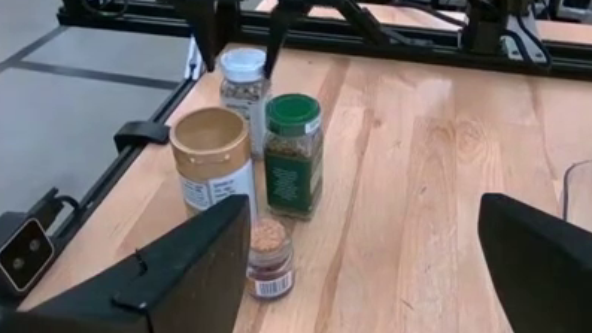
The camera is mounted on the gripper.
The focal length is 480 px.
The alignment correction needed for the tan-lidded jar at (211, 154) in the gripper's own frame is 8.7 cm left and 8.1 cm down.
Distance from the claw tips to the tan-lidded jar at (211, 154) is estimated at 24.8 cm.
